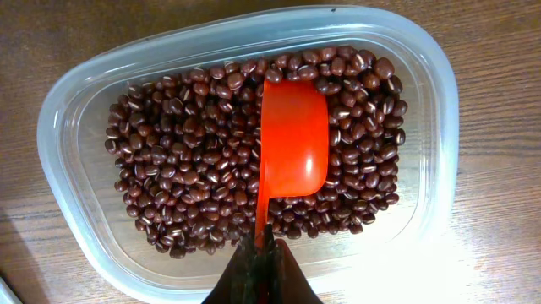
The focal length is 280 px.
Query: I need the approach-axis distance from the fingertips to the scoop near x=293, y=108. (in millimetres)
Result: approx. 41 millimetres
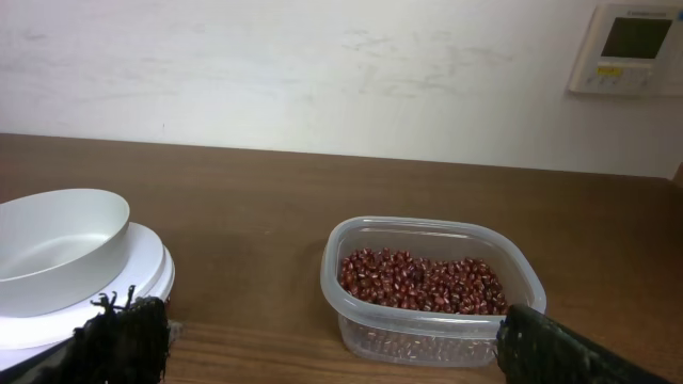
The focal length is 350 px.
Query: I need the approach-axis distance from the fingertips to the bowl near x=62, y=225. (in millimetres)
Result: approx. 197 millimetres
